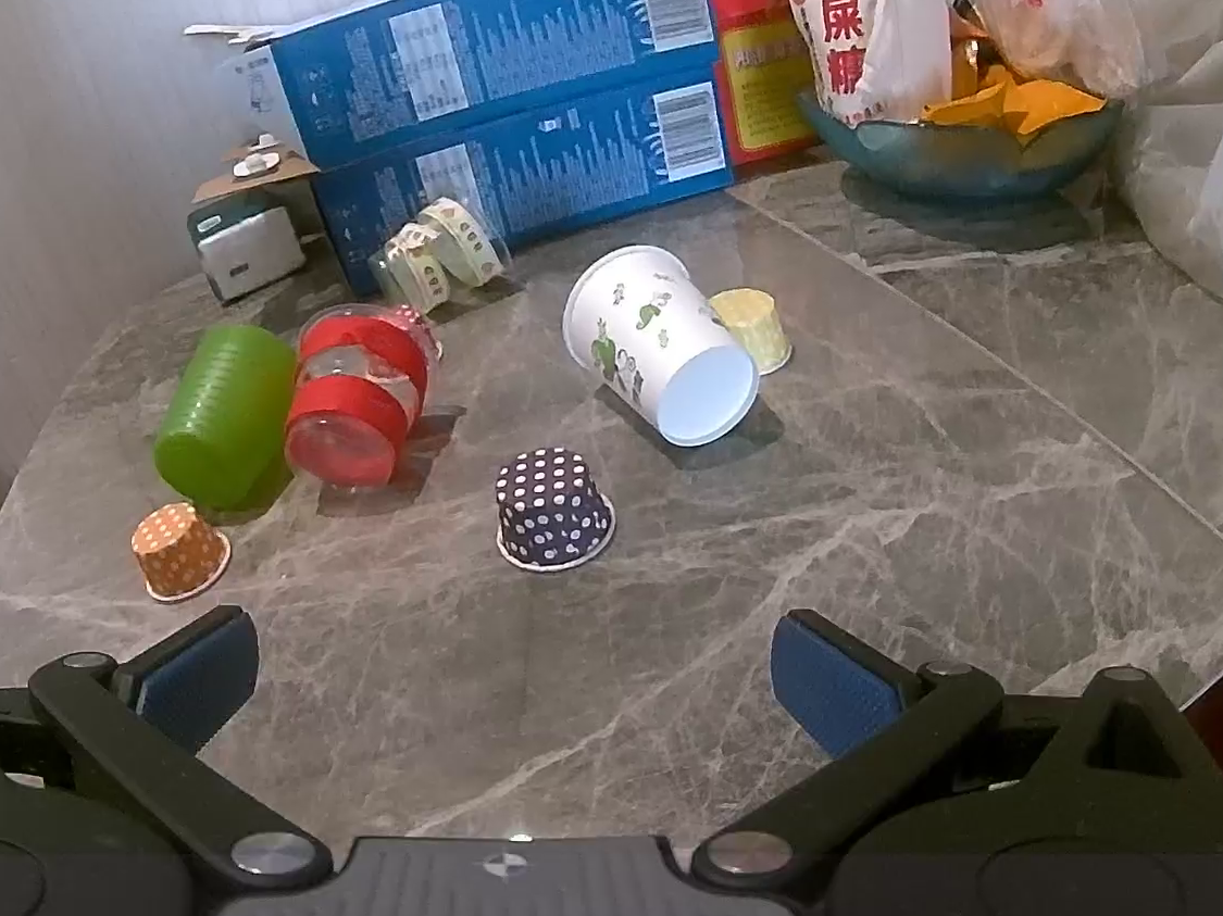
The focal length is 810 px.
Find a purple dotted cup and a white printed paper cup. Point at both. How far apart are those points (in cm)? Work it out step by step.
Purple dotted cup: pixel (554, 509), depth: about 30.3 cm
White printed paper cup: pixel (660, 348), depth: about 32.9 cm
Offset across the image: about 7.7 cm
Depth offset = 32.9 - 30.3 = 2.6 cm
Straight-line distance = sqrt(offset across the image^2 + depth offset^2) = sqrt(7.7^2 + 2.6^2) = 8.1 cm
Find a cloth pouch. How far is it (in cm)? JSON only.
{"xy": [853, 14], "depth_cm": 42.9}
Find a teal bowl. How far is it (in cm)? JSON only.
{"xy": [962, 150], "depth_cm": 40.5}
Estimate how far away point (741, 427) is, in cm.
35.3
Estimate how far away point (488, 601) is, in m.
0.31
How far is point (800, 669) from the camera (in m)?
0.12
